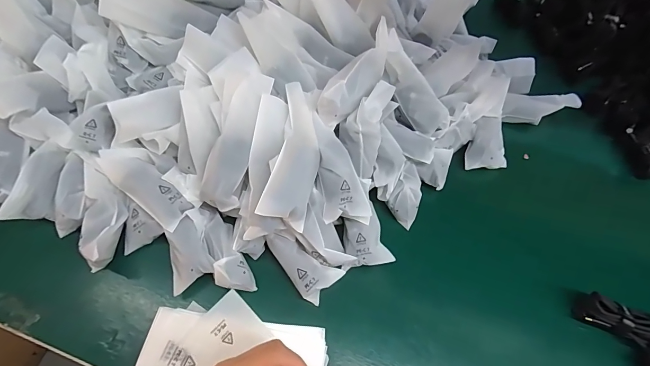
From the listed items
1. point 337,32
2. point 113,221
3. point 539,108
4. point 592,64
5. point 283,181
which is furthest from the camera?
point 592,64

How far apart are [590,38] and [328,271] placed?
0.564m

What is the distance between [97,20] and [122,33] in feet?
0.226

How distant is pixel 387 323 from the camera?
14.66 inches

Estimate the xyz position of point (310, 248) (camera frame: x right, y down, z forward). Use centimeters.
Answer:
(-1.5, 7.0, 36.6)

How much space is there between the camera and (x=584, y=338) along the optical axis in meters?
0.373

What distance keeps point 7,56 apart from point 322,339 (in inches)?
19.20

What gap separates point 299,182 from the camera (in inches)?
13.83

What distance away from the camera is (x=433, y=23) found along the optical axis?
0.492 m

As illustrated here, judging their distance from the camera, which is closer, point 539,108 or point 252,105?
point 252,105

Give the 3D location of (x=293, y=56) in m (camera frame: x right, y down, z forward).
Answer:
(-0.036, -0.148, 0.408)

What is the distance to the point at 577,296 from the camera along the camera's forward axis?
386 millimetres

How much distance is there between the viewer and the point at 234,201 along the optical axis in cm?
37.4

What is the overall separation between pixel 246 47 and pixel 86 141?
8.25 inches

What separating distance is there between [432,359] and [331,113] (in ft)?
0.918

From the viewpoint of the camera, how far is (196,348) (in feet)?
1.132

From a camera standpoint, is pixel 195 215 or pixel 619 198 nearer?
pixel 195 215

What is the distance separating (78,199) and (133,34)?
0.203 metres

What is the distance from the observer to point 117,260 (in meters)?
0.392

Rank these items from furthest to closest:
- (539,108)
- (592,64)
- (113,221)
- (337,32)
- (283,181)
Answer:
(592,64)
(539,108)
(337,32)
(113,221)
(283,181)

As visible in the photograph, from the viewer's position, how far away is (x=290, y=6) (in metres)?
0.425

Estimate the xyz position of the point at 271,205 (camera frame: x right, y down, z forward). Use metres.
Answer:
(-0.052, 0.022, 0.336)
